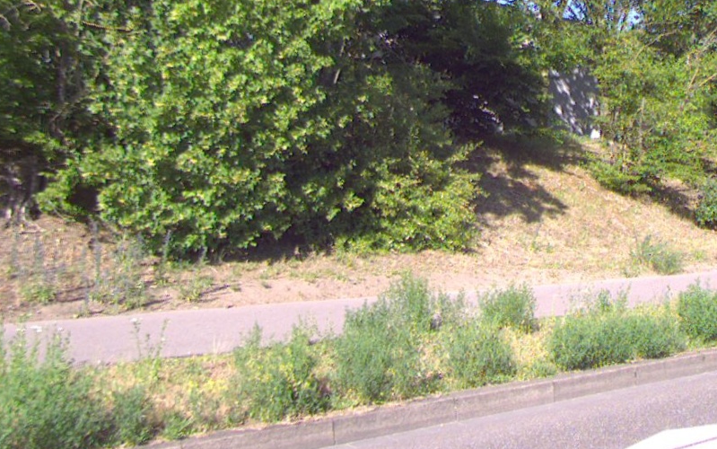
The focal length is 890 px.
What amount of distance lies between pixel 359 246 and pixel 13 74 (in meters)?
4.66

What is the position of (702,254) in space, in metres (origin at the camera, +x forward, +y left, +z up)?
(15.32, -6.13, -0.53)

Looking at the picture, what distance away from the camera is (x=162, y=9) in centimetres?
942

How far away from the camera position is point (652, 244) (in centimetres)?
1486

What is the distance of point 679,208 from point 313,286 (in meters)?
10.2

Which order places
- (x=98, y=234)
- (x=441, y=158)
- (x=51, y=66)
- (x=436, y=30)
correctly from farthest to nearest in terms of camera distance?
1. (x=436, y=30)
2. (x=441, y=158)
3. (x=51, y=66)
4. (x=98, y=234)

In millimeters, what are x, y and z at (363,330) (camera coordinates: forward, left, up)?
(7567, -64, -857)

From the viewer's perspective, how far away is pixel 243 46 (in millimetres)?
10506

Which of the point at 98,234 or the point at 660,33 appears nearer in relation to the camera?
the point at 98,234

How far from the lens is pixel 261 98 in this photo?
33.9 feet

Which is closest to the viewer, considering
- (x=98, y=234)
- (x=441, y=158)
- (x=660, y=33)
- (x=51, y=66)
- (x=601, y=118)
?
(x=98, y=234)

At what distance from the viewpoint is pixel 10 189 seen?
35.6 feet

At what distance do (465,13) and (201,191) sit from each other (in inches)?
298

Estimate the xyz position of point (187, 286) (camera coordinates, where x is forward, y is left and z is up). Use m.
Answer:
(9.98, 1.83, -0.64)

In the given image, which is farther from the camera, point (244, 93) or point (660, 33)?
point (660, 33)

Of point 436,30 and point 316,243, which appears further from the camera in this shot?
point 436,30

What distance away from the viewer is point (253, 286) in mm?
10419

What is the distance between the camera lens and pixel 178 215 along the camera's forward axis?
409 inches

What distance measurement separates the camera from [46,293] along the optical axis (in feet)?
30.0

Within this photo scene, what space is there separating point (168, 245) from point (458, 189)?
4.79 m

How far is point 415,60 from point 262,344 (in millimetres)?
8274

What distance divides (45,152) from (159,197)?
160 centimetres

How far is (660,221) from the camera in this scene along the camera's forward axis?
16952mm
